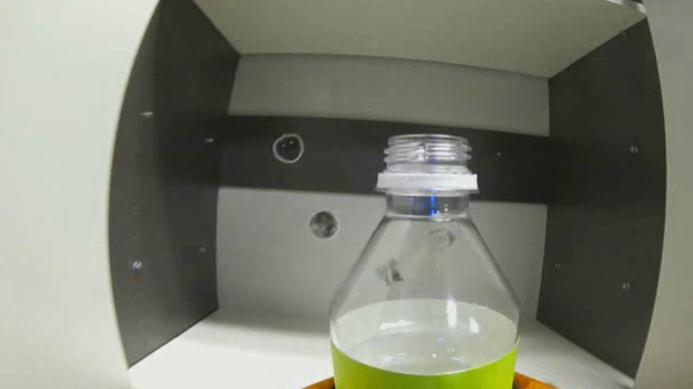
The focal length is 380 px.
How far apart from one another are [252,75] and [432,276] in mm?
517

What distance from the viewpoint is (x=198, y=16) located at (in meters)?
0.38

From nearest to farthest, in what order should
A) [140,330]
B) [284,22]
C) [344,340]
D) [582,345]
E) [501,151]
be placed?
[344,340] → [140,330] → [582,345] → [284,22] → [501,151]

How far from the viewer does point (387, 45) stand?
47.8cm

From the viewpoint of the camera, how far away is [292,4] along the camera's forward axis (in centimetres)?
37.9

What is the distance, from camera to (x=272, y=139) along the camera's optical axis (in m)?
0.52

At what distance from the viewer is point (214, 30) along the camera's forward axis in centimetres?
43.1

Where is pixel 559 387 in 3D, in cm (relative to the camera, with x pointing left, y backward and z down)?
(-19.7, -27.1, 21.7)

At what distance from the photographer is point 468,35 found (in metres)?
0.41

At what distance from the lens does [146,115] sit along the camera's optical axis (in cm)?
31.1

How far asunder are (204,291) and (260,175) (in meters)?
0.20

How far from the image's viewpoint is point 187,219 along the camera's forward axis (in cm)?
42.5

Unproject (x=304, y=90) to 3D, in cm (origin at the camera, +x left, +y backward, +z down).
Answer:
(6.6, -52.0, -17.0)

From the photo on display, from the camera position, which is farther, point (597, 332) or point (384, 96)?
point (384, 96)

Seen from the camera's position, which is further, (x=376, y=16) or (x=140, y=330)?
(x=376, y=16)

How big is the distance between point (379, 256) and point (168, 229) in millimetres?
345

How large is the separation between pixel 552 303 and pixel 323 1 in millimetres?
534

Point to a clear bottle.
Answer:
[423, 338]
